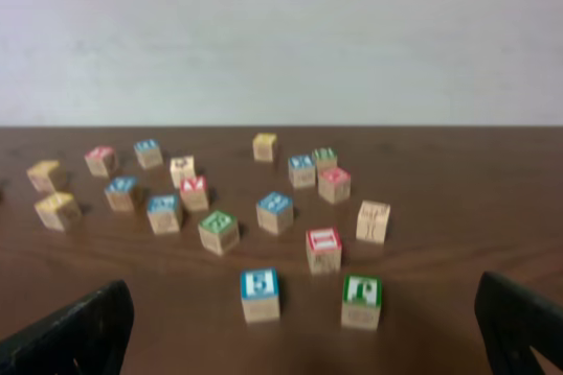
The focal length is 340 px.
1. Across, is the cube at pixel (361,295) bigger than 60 mm?
A. No B. Yes
A
2. Ignore everything else; how wide is the blue block at pixel (260,286)?
A. 67 mm B. 29 mm C. 44 mm
B
3. length the cube at pixel (361,295) please
A. 28 mm B. 41 mm
B
